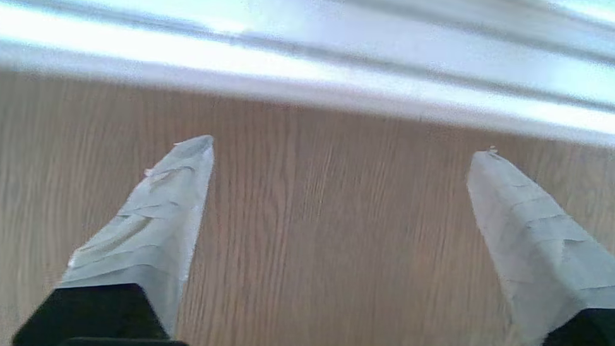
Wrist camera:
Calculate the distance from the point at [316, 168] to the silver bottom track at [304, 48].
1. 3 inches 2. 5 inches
2.
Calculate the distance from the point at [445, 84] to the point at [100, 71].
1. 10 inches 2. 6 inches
1.
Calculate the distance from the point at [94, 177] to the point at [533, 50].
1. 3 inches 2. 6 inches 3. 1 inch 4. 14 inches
4.
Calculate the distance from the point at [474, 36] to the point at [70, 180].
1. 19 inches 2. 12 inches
2.
